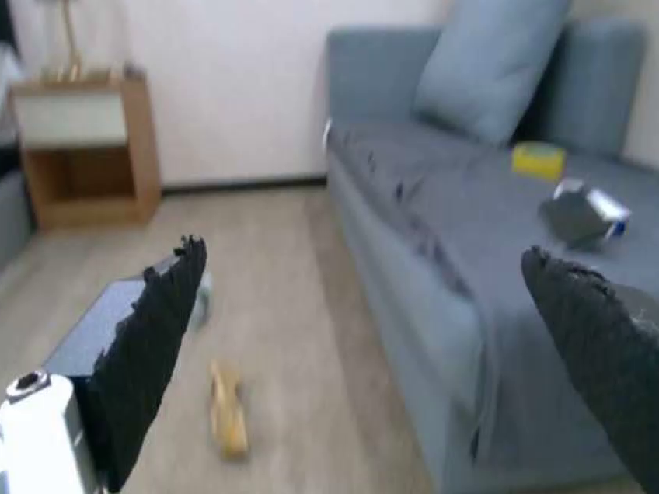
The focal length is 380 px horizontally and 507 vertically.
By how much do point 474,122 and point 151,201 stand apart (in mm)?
1349

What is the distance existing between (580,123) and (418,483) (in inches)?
36.98

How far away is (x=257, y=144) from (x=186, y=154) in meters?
0.340

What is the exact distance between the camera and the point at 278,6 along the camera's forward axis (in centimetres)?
172.8

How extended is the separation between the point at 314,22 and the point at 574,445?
1.640 m

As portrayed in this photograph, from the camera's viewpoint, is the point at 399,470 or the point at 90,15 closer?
the point at 399,470

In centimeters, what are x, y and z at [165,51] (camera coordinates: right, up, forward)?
(-73.9, 66.2, 170.8)

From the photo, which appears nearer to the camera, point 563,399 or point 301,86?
point 563,399

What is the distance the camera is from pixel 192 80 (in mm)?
1756

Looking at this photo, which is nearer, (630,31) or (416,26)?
(630,31)

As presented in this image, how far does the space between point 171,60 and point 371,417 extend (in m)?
1.529

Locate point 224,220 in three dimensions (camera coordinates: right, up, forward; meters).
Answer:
(-0.456, 0.086, 1.634)

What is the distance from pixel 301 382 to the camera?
875mm

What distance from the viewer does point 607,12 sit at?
1.175 metres

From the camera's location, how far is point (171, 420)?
2.564 ft

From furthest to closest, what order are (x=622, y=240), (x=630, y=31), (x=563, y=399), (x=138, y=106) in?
(x=138, y=106)
(x=630, y=31)
(x=622, y=240)
(x=563, y=399)

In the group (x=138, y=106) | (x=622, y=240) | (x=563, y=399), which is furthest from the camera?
(x=138, y=106)

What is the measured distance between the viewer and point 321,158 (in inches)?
76.39

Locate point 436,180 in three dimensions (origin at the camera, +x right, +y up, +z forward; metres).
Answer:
(0.253, 0.118, 0.898)

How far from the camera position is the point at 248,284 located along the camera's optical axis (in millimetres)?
1217

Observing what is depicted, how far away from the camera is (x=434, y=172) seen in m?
0.944

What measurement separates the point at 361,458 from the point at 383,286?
11.24 inches

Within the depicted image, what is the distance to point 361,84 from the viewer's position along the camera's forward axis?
5.590ft
